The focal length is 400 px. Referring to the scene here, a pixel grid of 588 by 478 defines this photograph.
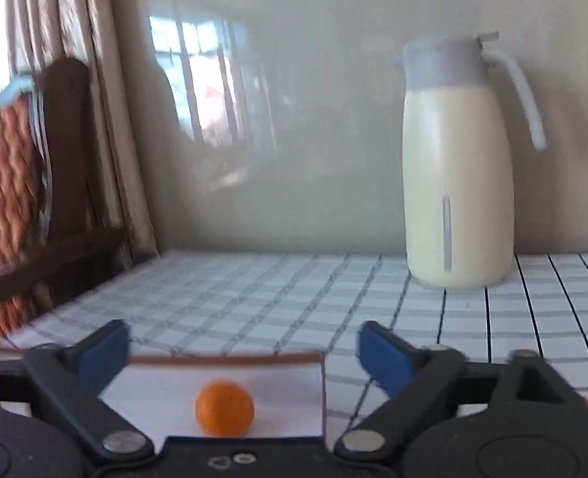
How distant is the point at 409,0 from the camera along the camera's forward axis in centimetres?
48.2

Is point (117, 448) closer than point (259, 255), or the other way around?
point (117, 448)

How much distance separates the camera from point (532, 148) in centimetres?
47.5

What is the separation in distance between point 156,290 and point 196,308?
0.106 meters

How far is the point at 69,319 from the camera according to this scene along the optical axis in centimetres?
46.6

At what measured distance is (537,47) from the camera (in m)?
0.432

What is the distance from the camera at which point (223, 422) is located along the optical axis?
248 mm

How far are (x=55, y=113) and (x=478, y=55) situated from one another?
0.662 m

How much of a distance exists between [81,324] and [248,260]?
0.895 ft

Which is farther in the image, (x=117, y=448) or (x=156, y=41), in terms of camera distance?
(x=156, y=41)

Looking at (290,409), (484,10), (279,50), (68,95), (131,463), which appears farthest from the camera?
(68,95)

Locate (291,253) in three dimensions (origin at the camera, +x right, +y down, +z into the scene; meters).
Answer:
(-0.004, 0.024, 0.667)

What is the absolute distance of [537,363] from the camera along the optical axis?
0.081 m

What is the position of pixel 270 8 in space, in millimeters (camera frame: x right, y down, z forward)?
(-29, -359, 564)

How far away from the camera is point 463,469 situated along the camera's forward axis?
0.050 meters

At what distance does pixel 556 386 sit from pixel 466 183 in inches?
14.07

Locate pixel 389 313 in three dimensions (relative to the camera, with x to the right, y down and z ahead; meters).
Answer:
(0.099, 0.077, 0.407)

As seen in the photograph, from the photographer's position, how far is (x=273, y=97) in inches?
23.91

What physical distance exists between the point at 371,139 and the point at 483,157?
8.07 inches

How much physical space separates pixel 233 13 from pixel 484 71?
0.414 m

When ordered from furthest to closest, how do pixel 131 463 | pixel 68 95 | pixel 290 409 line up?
pixel 68 95, pixel 290 409, pixel 131 463

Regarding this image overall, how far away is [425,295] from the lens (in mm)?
431
